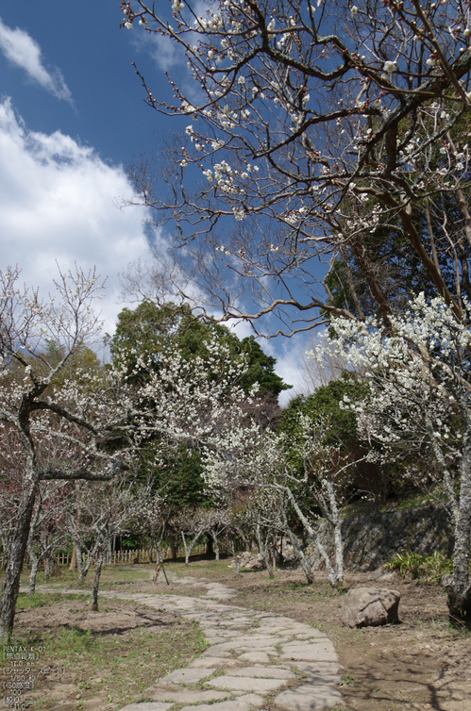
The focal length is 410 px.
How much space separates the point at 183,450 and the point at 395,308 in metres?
8.21

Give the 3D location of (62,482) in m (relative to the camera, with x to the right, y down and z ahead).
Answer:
(-4.16, 3.06, 9.89)

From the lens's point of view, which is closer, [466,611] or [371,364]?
[466,611]

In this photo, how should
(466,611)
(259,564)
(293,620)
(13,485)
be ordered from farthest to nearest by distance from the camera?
(259,564) > (13,485) > (293,620) > (466,611)

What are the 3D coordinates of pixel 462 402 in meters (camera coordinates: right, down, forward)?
(2.45, 0.50, 4.42)

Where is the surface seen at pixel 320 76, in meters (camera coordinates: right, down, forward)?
(0.66, -2.15, 3.17)

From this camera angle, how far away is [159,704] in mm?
2816

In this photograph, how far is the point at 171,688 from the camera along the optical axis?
3.17m

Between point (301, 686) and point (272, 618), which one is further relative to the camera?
point (272, 618)

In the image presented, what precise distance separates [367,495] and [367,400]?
4102 mm

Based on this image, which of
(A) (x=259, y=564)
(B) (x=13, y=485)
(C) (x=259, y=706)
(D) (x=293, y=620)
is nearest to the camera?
(C) (x=259, y=706)

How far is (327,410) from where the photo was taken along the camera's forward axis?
10.5 meters

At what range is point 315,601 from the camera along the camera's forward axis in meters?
6.96

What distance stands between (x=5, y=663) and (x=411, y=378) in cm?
574

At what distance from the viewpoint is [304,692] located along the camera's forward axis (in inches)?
117

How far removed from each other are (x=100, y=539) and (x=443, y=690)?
20.3ft

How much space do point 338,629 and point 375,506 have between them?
656 centimetres

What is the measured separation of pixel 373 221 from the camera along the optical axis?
5.58 meters

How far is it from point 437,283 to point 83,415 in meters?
7.11

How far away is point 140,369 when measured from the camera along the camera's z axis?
15227mm

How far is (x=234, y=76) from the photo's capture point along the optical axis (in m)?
3.05

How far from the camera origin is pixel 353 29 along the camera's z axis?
4.31m
